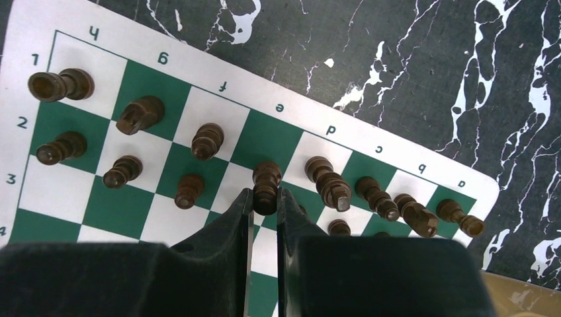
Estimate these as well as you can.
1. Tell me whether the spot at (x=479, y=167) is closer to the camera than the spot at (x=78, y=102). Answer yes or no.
No.
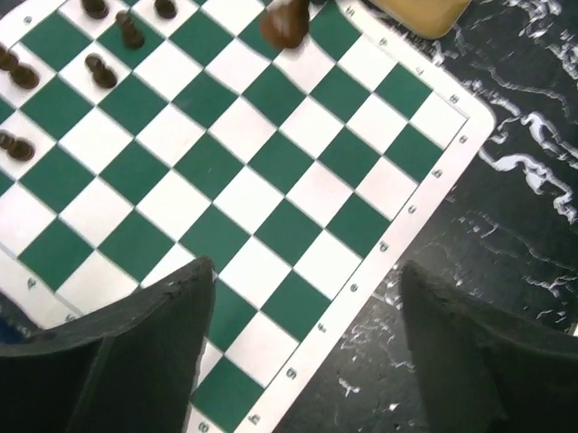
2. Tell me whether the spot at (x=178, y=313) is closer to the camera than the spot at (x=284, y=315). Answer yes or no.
Yes.
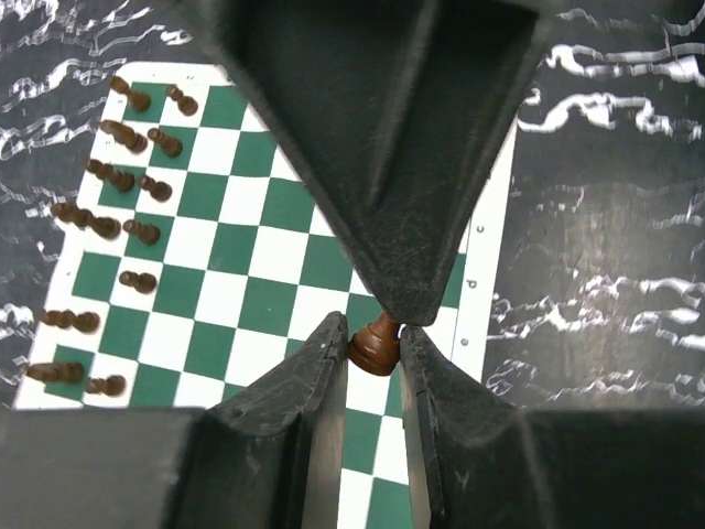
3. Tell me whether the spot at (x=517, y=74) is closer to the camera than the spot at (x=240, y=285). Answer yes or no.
Yes.
